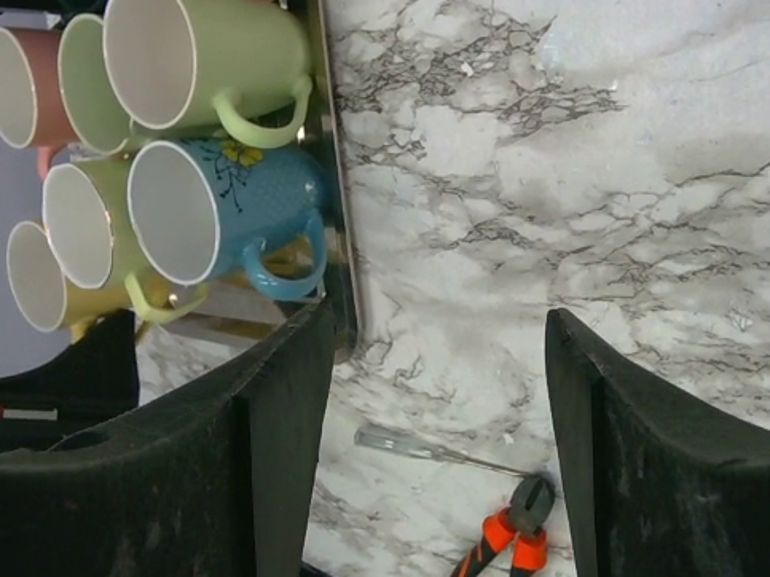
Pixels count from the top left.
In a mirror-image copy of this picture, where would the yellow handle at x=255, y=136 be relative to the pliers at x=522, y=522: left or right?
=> right
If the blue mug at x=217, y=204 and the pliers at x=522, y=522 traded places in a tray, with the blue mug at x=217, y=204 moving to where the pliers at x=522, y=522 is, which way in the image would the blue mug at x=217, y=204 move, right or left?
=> right
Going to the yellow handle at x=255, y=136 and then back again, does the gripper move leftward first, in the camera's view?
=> yes
